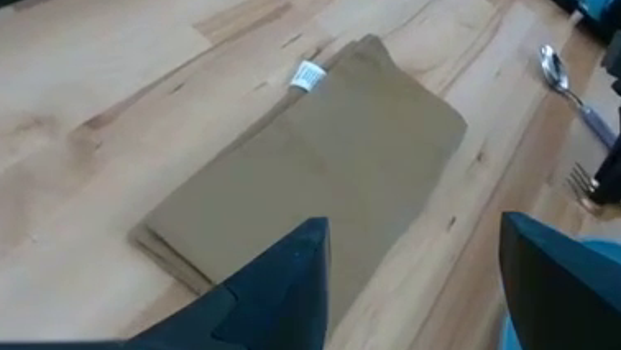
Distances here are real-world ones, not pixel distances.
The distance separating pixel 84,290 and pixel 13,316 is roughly 3 cm.
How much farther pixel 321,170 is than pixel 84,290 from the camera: 7 cm.
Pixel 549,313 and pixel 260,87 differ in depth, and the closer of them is pixel 549,313.
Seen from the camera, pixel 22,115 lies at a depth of 31 cm.
